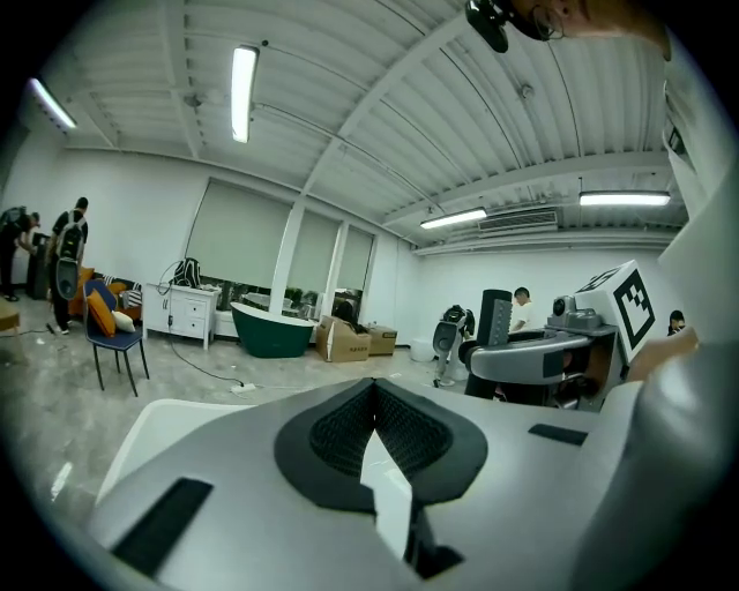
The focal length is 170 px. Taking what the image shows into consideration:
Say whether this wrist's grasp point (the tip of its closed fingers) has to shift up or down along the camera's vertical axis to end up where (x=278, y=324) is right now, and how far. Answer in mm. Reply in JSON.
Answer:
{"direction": "down", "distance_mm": 340}

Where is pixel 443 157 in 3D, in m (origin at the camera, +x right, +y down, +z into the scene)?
(0.844, -1.597, 1.626)

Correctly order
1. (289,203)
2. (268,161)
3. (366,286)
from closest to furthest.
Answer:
(268,161) → (289,203) → (366,286)

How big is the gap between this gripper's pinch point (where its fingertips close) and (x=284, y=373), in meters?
2.23

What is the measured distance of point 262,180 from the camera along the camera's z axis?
7.654 feet

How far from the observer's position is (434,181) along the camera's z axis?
82.54 inches

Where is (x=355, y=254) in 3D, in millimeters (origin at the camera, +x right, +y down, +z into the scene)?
(-331, -833, 3521)

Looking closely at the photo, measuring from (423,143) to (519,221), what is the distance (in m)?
1.94

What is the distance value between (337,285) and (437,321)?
239.4 centimetres

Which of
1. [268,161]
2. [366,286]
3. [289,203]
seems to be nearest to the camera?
[268,161]

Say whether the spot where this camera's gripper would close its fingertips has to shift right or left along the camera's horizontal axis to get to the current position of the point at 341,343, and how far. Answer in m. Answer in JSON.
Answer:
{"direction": "left", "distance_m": 0.465}

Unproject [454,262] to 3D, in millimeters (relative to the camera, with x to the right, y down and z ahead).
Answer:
(1895, -736, 3712)

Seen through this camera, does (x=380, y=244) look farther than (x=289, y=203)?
Yes

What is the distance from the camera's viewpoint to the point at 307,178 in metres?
2.47

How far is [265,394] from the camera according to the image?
4.513ft

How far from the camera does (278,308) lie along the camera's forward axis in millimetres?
2752

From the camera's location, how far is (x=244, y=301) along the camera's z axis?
2.53 meters

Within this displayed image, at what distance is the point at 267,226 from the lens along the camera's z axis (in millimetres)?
2586

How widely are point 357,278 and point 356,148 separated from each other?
7.951 feet

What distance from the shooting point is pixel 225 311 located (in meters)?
2.37

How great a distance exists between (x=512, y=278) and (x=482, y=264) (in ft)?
2.21

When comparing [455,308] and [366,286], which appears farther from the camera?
[366,286]

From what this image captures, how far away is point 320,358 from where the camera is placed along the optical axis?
8.550ft

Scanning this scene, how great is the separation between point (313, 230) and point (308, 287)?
3.541ft

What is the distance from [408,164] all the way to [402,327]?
343.3 cm

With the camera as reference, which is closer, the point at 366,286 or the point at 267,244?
the point at 267,244

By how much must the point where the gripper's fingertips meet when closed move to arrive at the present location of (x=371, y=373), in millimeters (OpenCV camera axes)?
(-7, 1103, 2317)
